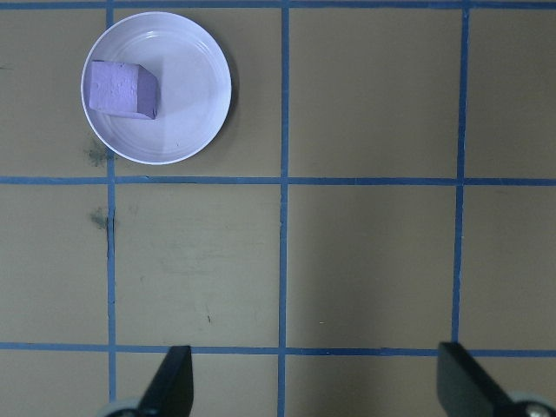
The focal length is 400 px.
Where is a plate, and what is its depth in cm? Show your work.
Pixel: (165, 43)
Endpoints: (81, 88), (230, 88)
Apparent size = 230 − 81 = 149 px
Real size ≈ 19.7 cm
Distance = focal length × real size ÷ apparent size = 400 × 19.7 ÷ 149 = 52.9 cm
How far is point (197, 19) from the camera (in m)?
0.546
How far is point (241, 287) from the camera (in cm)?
55.9
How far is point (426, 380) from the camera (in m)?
0.559
